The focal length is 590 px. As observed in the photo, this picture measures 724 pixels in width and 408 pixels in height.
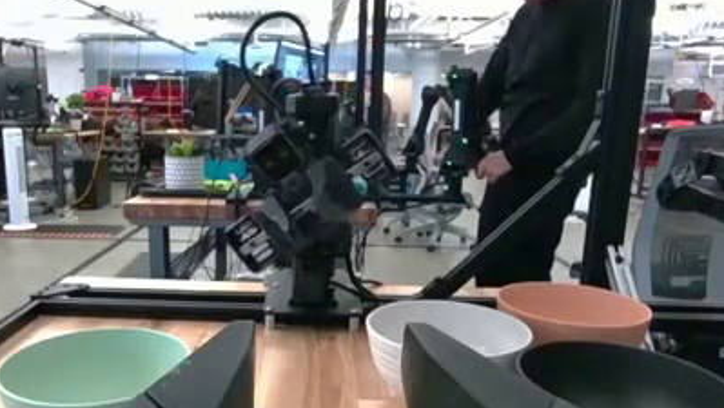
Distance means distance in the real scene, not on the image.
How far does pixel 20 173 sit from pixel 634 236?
17.304 feet

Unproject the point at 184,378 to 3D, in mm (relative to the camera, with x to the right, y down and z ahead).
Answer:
(-24, 24, 76)

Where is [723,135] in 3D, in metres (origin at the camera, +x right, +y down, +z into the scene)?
(0.459, -0.086, 0.825)

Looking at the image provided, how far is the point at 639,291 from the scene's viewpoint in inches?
32.91

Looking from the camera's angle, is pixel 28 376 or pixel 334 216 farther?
pixel 334 216

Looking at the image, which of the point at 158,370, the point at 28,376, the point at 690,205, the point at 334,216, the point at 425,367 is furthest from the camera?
the point at 690,205

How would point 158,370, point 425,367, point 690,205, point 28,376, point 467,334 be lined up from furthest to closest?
point 690,205 > point 467,334 > point 158,370 > point 28,376 > point 425,367

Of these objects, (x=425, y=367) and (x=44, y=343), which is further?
(x=44, y=343)

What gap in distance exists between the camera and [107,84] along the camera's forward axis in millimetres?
5272

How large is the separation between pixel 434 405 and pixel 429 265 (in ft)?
13.66

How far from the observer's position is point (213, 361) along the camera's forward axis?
0.272ft

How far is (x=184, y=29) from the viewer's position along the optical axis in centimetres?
519.9

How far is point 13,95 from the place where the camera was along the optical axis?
4941 millimetres

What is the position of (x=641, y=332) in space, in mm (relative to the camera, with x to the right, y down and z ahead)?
(270, 127, 602)

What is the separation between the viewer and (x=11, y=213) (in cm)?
494.8

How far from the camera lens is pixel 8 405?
1.210ft

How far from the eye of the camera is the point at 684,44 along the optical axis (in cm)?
522.0

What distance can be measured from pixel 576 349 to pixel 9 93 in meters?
5.61

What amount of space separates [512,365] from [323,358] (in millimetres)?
226

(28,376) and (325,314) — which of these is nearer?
(28,376)

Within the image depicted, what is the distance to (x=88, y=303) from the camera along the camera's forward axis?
73.7 cm

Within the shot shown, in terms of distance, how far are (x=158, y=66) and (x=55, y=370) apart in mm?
5329

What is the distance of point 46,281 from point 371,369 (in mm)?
3757
